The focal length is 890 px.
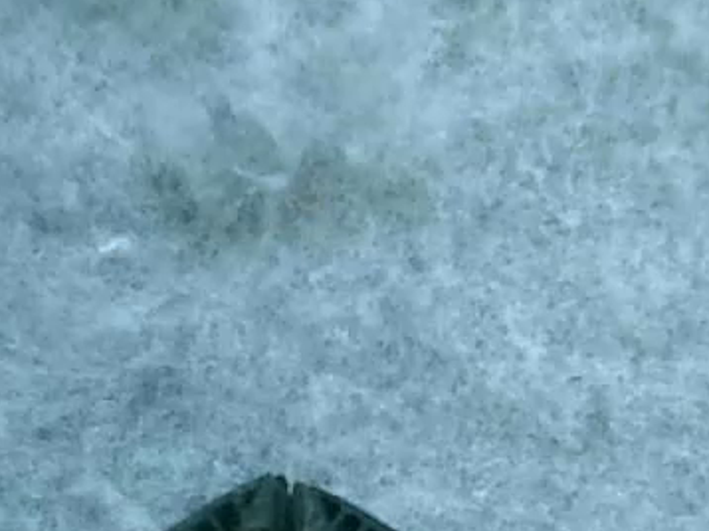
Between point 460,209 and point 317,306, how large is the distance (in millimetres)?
28

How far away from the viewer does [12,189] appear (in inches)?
5.64

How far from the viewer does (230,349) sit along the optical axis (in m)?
0.138

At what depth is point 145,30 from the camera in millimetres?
150

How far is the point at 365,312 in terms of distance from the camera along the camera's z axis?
14.0 cm

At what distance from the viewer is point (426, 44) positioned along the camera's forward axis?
0.150 m

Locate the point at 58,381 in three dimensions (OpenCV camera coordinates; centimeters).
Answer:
(-4.6, 1.8, 13.7)

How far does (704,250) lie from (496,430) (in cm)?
4.4

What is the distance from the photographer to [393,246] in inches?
5.62

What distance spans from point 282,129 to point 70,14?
0.040 metres

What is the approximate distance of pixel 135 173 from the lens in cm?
14.4

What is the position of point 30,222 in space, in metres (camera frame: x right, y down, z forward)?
(-0.051, -0.007, 0.142)

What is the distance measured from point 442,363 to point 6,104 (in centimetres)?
8.1

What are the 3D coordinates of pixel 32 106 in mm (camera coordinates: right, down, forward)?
(-52, -25, 147)

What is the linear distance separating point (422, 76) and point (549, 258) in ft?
0.119

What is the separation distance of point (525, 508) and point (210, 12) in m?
0.094

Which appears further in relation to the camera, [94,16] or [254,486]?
[94,16]

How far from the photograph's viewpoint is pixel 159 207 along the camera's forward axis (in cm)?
14.3

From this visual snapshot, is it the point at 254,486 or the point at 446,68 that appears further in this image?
the point at 446,68

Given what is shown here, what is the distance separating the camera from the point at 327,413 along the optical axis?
13.7cm
